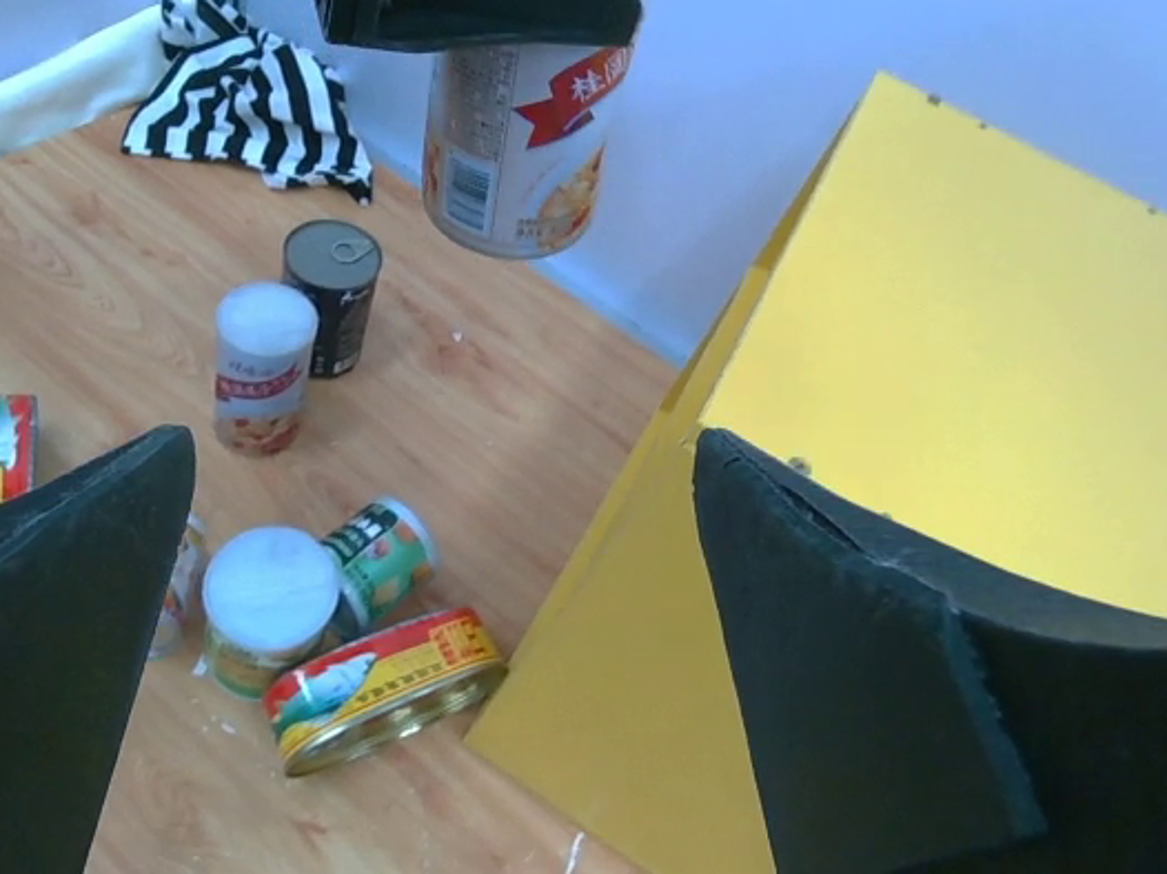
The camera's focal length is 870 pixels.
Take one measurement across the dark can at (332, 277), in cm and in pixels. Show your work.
True size ≈ 12.5 cm
Edges: (332, 220), (332, 375)
Size in pixels = 375 - 220 = 155 px
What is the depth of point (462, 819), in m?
0.512
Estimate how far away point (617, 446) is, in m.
0.735
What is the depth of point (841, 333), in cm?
34.5
